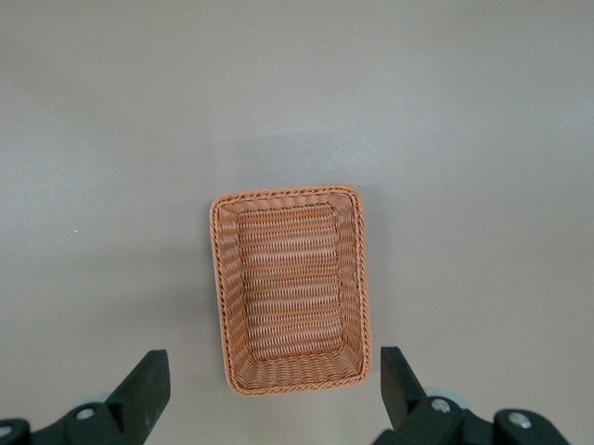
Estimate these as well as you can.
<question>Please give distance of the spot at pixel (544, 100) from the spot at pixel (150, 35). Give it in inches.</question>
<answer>26.9 in</answer>
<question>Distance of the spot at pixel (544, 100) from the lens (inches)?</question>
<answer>24.6 in</answer>
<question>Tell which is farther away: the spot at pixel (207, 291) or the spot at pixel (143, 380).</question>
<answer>The spot at pixel (207, 291)</answer>
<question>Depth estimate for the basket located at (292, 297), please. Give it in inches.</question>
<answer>25.3 in</answer>
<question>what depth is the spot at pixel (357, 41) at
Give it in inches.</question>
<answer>23.8 in</answer>
